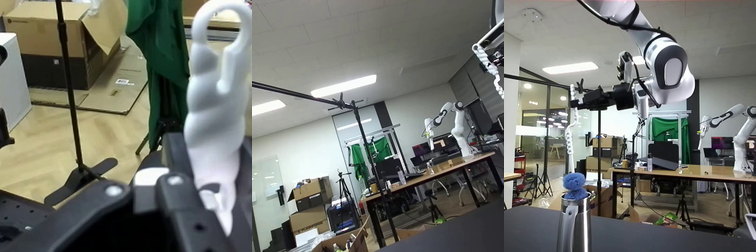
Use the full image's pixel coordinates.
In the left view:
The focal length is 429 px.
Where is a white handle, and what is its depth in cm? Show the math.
Pixel: (215, 115)
Endpoints: (188, 111), (244, 117)
Span in pixels = √((244 − 188)² + (117 − 111)²) = 56 px
Physical span ≈ 2.1 cm
Depth = focal length × physical span / span in pixels = 429 × 2.1 / 56 = 16.1 cm
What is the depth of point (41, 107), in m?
2.748
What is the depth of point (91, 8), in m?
2.729
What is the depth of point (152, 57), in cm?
150.0
